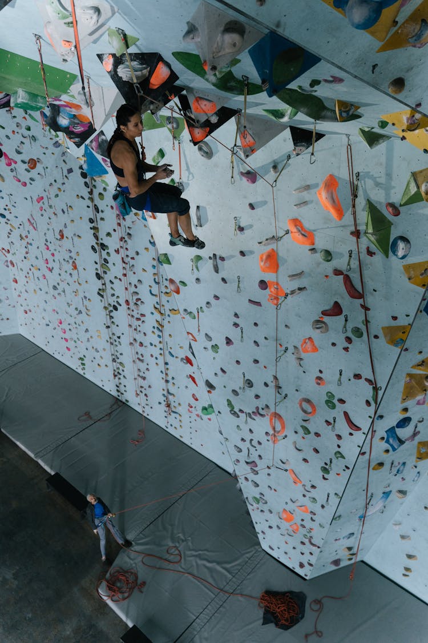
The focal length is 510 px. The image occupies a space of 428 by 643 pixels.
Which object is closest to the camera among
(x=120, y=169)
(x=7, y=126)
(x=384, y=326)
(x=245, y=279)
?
(x=120, y=169)

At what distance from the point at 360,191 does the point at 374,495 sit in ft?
7.95

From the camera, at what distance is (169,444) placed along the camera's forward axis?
19.5ft

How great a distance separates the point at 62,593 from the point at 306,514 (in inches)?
94.9

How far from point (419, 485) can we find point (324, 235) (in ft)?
7.71

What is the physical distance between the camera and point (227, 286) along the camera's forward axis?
10.7 feet

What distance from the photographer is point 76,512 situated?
17.7 ft

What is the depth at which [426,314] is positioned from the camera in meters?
2.50

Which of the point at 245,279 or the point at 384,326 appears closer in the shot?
the point at 384,326

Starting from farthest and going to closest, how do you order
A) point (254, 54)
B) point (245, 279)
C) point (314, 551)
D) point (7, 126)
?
point (7, 126) > point (314, 551) > point (245, 279) > point (254, 54)

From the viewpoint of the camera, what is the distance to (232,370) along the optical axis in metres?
3.71

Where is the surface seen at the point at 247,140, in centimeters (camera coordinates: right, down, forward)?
(17, -88, 250)

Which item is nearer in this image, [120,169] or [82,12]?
[82,12]

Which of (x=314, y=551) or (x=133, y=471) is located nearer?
(x=314, y=551)

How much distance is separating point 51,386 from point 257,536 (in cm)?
343

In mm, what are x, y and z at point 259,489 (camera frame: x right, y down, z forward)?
(381, 1411, 4312)

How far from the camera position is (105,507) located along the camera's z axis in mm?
4781

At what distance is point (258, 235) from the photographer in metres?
2.85

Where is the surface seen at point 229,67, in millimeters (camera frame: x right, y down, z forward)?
(56, -898, 1814)

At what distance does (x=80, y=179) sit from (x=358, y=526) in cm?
398

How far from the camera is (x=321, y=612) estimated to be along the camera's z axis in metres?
4.31

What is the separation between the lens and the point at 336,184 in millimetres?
2336

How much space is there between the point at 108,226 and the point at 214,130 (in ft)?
8.78
